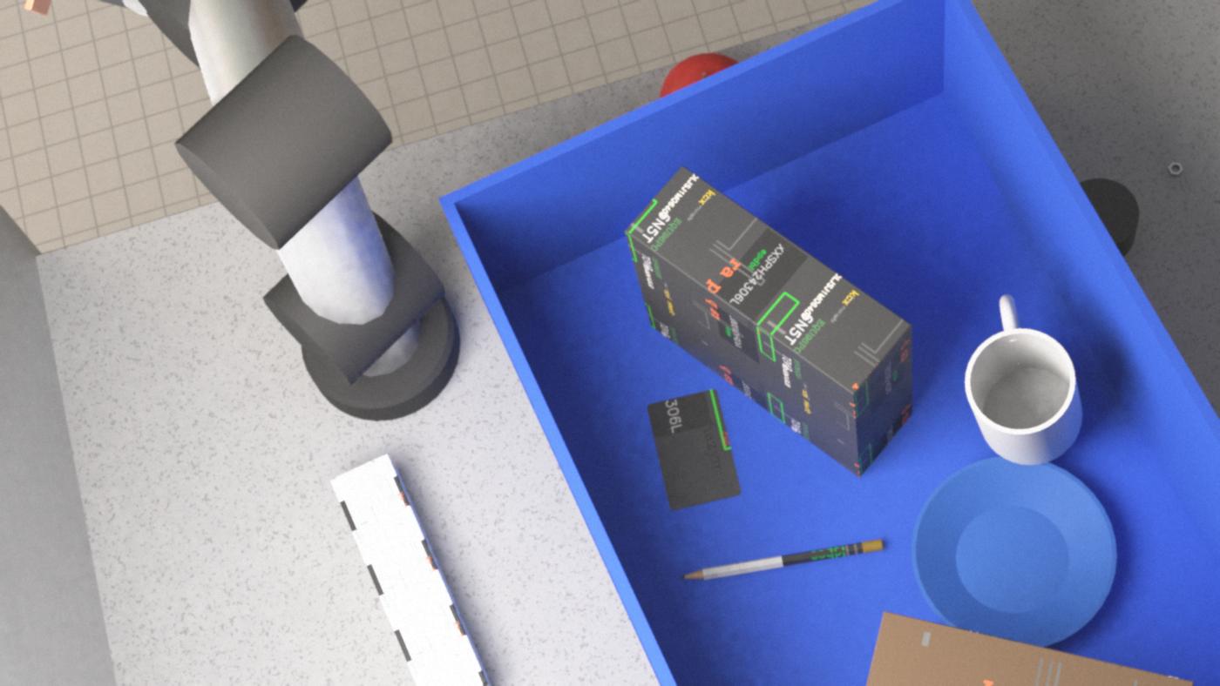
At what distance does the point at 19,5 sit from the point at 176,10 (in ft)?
4.720

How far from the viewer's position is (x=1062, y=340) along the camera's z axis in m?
1.730

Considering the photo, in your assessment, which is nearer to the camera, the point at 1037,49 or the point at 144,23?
the point at 1037,49

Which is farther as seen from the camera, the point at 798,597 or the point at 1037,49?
the point at 1037,49

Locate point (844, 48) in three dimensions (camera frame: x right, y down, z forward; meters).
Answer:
(0.169, -0.213, 1.689)

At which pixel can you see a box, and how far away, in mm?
[773,320], 1576 mm

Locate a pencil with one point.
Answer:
(787, 560)

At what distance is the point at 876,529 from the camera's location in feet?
5.554

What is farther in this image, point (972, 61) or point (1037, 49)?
point (1037, 49)

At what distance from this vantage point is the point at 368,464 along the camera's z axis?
5.653 feet

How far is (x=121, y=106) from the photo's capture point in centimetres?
280.6

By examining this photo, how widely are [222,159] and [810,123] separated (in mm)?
548

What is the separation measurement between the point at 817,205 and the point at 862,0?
0.997 meters

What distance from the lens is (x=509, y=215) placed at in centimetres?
169.7

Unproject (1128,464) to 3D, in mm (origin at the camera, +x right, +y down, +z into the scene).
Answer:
(373, 88, 1688)

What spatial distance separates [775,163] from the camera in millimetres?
1803

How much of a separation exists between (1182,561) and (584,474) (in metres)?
0.436

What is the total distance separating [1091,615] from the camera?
1628 millimetres

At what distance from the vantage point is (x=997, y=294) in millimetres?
1750
